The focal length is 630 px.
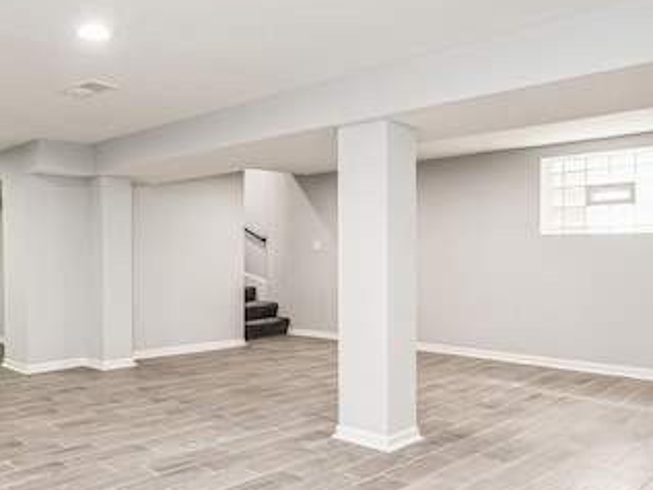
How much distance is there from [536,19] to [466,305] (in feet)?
16.8

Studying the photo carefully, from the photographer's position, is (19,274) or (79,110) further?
(19,274)

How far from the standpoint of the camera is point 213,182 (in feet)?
27.9

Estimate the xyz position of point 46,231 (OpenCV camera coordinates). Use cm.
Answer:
(-322, -15, 682)

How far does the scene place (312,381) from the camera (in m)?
6.47

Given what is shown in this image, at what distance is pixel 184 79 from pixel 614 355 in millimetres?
5358

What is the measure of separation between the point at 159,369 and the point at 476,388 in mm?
3345

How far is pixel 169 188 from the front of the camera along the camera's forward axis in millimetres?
8020

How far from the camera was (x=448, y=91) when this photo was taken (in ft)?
12.9

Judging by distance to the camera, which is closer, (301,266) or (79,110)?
(79,110)

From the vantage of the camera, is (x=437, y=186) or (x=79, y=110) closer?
(x=79, y=110)

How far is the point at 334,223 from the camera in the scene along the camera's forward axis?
369 inches

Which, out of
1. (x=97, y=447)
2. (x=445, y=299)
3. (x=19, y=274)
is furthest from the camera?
(x=445, y=299)

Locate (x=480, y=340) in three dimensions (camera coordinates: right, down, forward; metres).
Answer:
(1.80, 1.14, 8.10)

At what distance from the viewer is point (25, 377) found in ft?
21.0

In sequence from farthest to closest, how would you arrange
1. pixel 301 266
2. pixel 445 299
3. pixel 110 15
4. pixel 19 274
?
pixel 301 266 → pixel 445 299 → pixel 19 274 → pixel 110 15

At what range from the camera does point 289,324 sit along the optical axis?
32.7ft

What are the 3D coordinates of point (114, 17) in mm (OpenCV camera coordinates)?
(-1110, -1188, 3108)

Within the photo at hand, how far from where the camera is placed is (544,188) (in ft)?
25.1

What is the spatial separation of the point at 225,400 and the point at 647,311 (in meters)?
4.33

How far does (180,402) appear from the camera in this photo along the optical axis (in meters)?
5.49

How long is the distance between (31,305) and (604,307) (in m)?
6.18

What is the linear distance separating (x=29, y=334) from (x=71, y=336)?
51 cm
